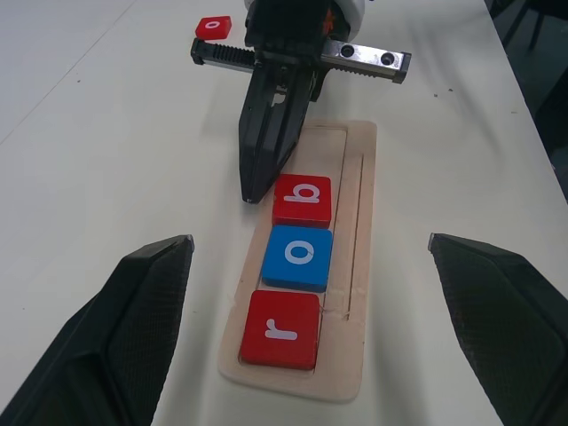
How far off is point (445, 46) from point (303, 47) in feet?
0.564

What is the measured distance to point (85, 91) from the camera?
0.947 feet

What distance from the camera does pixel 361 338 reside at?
137 mm

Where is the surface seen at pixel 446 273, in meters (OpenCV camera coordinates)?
(0.045, 0.016, 0.095)

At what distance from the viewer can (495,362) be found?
0.075 metres

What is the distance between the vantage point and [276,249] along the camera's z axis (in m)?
0.160

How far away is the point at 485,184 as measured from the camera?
0.625 ft

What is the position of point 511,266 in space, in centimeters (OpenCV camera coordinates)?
(4.9, 1.1, 7.3)

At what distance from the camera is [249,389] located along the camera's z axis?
0.443ft

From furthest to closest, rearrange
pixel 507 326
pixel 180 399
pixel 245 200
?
pixel 245 200, pixel 180 399, pixel 507 326

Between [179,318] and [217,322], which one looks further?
[217,322]

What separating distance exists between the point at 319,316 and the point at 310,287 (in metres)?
0.013

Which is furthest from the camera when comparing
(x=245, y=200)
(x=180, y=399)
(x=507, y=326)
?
(x=245, y=200)

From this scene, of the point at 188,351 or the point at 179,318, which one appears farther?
the point at 188,351

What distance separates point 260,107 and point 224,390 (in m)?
0.130

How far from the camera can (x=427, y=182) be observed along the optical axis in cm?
19.3

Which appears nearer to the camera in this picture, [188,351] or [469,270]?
[469,270]

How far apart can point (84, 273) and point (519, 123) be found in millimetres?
273

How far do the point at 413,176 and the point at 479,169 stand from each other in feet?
0.127

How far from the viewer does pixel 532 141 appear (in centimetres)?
20.9

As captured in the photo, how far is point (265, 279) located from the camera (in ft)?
0.500

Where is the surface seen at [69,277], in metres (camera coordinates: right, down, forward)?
(-0.113, 0.033, 0.182)

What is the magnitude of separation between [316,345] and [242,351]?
28 millimetres
